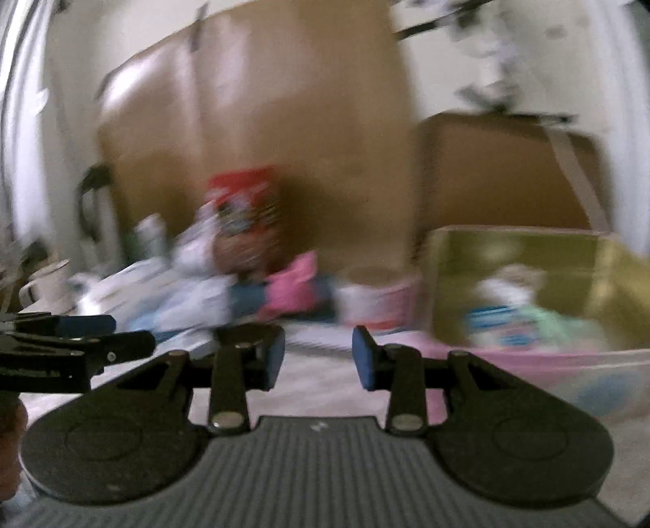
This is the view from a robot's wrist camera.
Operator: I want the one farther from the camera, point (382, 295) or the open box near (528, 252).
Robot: Out of point (382, 295) and the open box near (528, 252), the one further from the camera is the open box near (528, 252).
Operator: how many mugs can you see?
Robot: just one
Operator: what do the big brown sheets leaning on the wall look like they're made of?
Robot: cardboard
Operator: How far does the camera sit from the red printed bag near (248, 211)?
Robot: Seen from the camera, the red printed bag near (248, 211) lies at a depth of 455 mm.
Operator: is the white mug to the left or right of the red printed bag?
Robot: left
